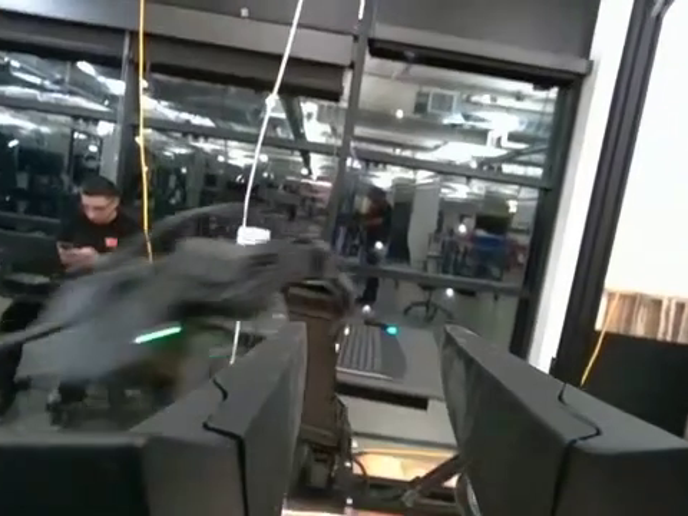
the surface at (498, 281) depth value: 3.81 m.
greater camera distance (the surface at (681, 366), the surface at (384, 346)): The surface at (681, 366).
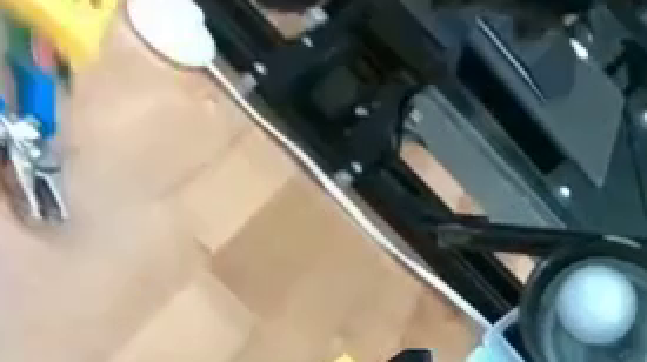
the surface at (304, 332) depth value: 0.51 m.
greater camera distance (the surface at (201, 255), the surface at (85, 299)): The surface at (201, 255).
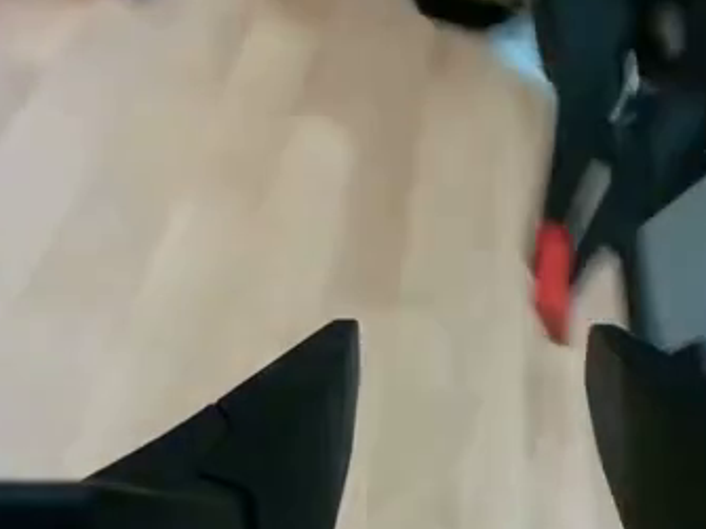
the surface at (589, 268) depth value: 0.20 m.
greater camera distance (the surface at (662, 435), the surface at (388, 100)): The surface at (388, 100).
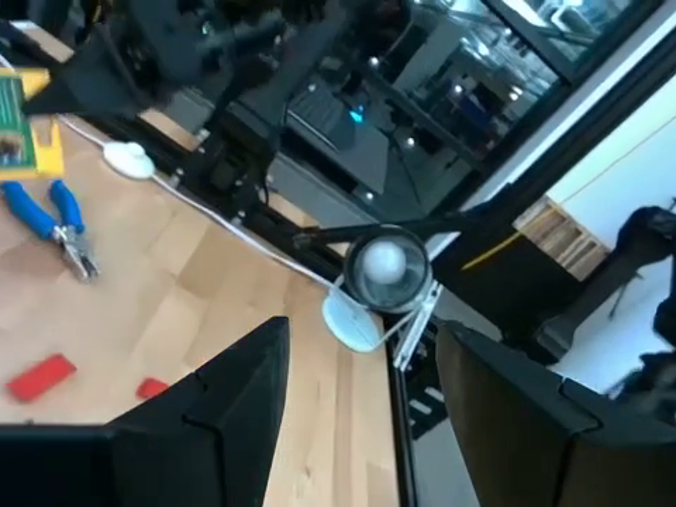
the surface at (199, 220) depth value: 0.65 m.
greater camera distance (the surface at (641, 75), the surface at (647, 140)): The surface at (647, 140).
